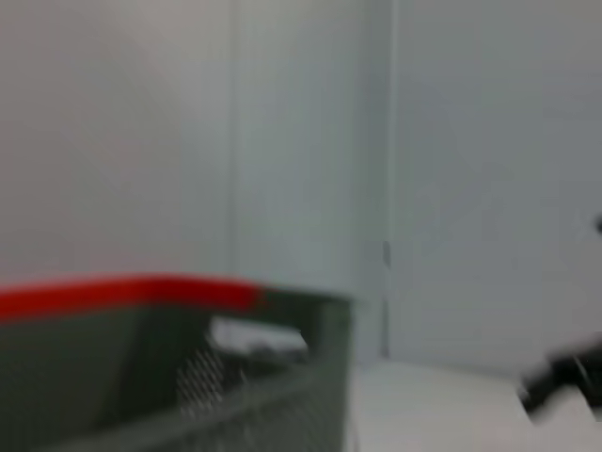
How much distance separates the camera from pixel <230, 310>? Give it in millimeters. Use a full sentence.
The distance from the camera to pixel <230, 310> is 500 millimetres.
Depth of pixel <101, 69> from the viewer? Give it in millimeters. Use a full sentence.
Looking through the camera, pixel <101, 69> is about 513 millimetres away.
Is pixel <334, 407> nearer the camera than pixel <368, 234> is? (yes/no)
yes
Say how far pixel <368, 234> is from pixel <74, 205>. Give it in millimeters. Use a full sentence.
From pixel <368, 234> to pixel <74, 205> it is 522 millimetres.
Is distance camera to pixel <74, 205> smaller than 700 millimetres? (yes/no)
yes
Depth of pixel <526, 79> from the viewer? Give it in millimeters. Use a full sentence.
In this image, the depth of pixel <526, 79> is roughly 843 millimetres.
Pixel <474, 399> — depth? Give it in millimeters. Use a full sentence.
The picture puts pixel <474, 399> at a depth of 732 millimetres.
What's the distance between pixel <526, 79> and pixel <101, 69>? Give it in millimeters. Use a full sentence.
A straight line from pixel <526, 79> to pixel <101, 69> would be 611 millimetres long.
